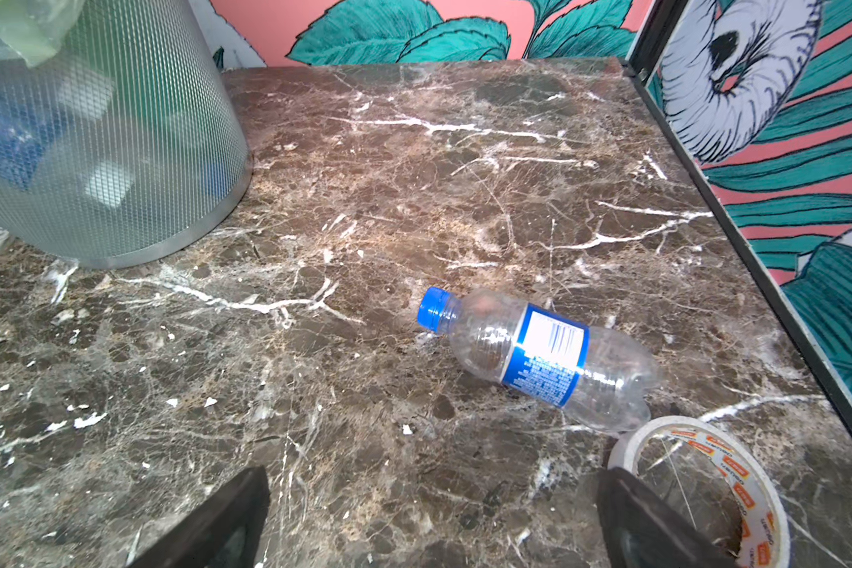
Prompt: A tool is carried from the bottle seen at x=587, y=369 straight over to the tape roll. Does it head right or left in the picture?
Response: right

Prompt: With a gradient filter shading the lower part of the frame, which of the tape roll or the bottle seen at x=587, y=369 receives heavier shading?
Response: the tape roll

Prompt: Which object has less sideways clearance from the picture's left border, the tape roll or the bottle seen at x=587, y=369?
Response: the bottle

